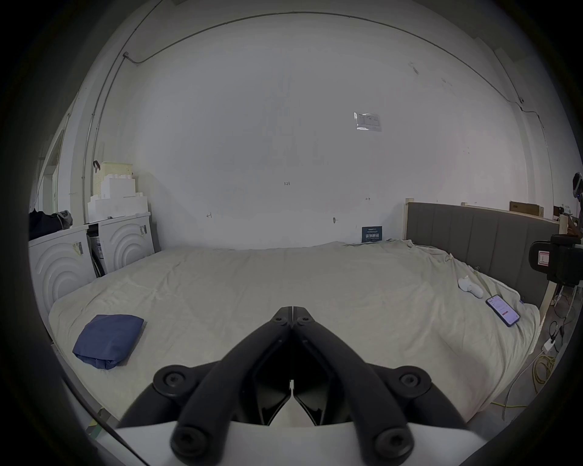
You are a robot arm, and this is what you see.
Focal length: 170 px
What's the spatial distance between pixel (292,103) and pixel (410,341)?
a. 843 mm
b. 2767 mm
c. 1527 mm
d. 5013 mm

c.

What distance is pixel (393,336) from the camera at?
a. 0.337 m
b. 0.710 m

a.

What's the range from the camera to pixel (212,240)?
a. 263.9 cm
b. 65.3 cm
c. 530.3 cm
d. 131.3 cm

d.

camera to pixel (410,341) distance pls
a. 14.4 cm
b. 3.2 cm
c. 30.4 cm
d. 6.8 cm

c.

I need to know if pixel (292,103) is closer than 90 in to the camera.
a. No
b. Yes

b.

